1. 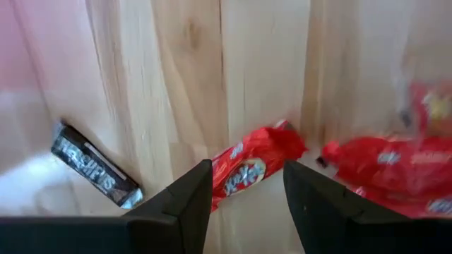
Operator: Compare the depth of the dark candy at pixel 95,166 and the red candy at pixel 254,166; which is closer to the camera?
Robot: The red candy is closer.
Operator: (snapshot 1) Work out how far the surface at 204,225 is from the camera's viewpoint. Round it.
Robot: Roughly 0.09 meters.
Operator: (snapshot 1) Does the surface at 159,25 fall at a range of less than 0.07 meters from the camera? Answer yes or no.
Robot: no
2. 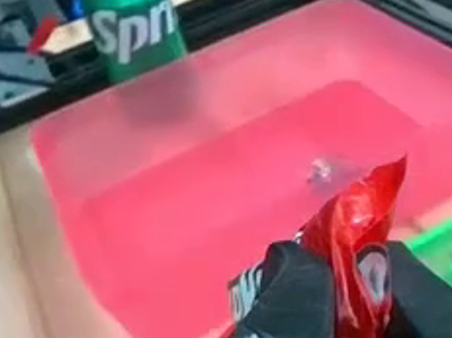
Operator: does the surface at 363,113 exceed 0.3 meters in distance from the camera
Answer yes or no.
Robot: yes
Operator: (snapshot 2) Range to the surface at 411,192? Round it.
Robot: The depth is 0.36 meters.
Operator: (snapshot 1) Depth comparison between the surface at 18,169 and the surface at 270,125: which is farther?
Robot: The surface at 18,169 is more distant.
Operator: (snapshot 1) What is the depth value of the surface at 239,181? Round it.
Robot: It's roughly 0.14 meters from the lens.
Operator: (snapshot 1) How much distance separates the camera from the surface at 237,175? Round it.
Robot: Around 0.14 meters.
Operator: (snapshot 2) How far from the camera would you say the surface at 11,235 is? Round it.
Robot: The surface at 11,235 sits about 0.46 meters away.
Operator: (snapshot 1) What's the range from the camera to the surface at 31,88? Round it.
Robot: Looks like 0.17 meters.
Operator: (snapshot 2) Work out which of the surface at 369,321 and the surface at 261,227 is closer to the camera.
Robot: The surface at 369,321 is in front.
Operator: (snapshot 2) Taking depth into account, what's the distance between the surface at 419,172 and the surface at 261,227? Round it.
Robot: That's roughly 0.10 meters.
